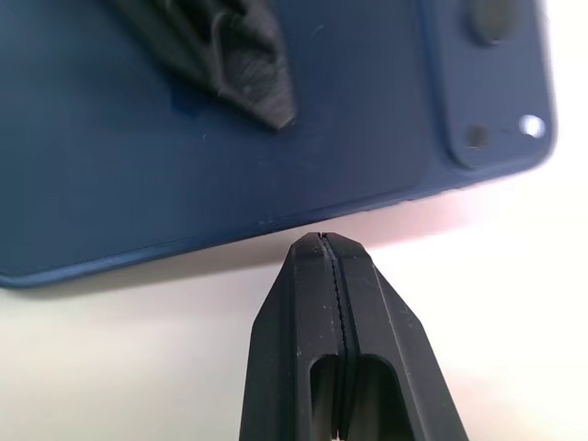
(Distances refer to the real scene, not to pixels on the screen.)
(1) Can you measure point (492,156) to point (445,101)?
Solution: Just about 2.2 centimetres.
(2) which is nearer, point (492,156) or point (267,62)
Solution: It's point (267,62).
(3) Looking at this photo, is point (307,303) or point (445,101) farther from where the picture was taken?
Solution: point (445,101)
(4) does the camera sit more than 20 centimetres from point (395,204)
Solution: no
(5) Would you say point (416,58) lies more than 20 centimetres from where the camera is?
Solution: no
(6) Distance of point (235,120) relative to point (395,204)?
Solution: Approximately 4.9 centimetres.
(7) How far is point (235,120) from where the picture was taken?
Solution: About 9.0 centimetres.
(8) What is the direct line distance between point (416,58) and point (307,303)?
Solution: Around 7.7 centimetres.
